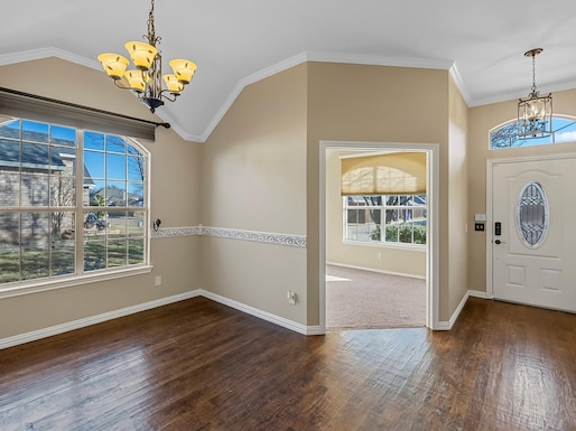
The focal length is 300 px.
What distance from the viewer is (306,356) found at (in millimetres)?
2916

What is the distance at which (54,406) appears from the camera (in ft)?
7.25

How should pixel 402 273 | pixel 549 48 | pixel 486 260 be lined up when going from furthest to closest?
pixel 402 273 → pixel 486 260 → pixel 549 48

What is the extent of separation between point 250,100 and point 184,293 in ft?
9.72

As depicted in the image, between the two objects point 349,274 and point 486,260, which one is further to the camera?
point 349,274

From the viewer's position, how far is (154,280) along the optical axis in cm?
423

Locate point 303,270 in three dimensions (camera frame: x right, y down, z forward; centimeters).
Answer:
(17, 62, 342)

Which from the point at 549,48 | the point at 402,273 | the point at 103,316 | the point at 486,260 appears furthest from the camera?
the point at 402,273

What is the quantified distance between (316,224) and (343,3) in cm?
208

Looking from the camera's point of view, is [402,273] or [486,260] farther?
[402,273]

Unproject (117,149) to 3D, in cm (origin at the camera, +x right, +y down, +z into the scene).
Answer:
(-222, -86, 391)

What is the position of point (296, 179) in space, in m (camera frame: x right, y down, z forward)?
(0.10, -0.41, 3.44)

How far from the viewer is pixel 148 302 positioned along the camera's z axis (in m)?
4.18

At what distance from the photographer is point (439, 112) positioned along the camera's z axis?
343 centimetres

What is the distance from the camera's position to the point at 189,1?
8.19 feet

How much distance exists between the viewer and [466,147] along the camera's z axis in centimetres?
460

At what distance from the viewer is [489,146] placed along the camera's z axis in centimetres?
458

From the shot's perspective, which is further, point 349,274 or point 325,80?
point 349,274

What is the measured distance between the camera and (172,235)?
4.42 metres

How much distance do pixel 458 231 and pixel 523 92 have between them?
7.23 ft

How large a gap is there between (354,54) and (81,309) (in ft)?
14.0

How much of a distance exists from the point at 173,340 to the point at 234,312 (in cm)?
95

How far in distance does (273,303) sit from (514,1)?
369 cm
